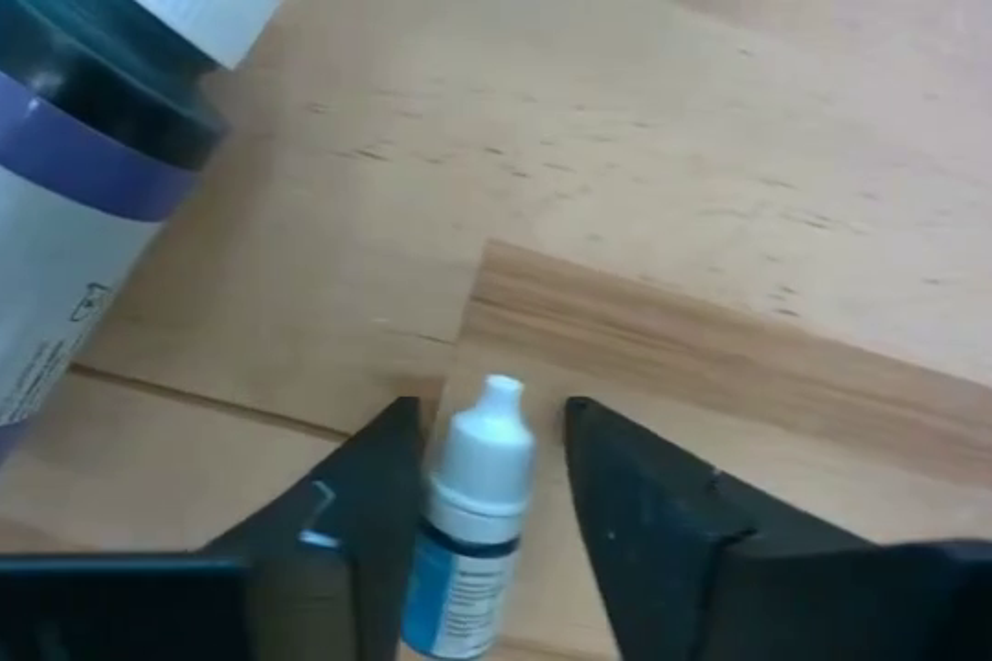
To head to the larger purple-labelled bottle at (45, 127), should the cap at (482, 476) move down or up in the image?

up

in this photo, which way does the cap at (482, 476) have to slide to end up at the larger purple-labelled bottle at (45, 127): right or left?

left

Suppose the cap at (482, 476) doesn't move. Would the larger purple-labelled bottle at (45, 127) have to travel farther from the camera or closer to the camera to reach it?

farther

